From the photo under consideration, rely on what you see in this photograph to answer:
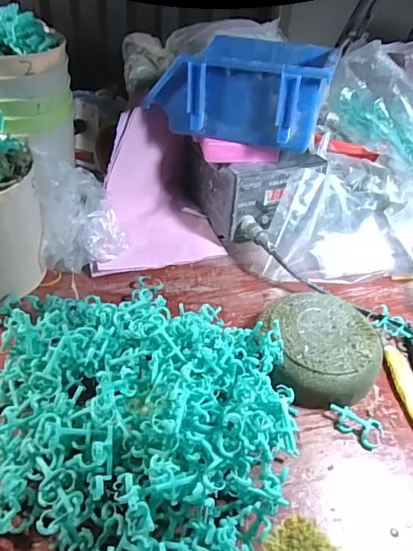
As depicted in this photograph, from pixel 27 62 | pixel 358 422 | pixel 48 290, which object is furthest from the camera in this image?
pixel 48 290

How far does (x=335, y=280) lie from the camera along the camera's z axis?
46.5 centimetres

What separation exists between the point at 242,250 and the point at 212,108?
0.153m

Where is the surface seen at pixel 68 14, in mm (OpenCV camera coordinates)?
(-341, -646, 1081)

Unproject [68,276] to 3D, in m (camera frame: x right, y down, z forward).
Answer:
(-0.139, 0.001, 0.440)

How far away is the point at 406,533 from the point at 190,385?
0.353 metres

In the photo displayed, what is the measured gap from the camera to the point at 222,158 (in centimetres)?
45.4

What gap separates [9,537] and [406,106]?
578mm

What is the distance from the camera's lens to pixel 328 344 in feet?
1.168

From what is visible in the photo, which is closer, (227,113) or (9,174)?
(9,174)

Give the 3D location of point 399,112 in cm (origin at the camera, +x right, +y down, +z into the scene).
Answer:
(23.7, -20.0, 53.6)

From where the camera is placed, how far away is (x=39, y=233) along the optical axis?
0.402m

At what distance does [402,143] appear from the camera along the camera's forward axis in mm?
549

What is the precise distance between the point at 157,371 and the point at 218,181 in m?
0.241

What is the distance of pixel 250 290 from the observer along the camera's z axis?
44.8cm

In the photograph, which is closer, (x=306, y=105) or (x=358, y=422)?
(x=358, y=422)

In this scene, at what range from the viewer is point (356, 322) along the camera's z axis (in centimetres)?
37.7

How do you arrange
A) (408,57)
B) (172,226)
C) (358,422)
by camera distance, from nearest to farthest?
(358,422)
(172,226)
(408,57)

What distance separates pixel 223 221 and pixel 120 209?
11.4 cm

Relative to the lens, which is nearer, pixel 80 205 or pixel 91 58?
pixel 80 205

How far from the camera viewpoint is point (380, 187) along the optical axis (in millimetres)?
517

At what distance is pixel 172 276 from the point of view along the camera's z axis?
0.451 metres

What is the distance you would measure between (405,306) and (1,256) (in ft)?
1.274
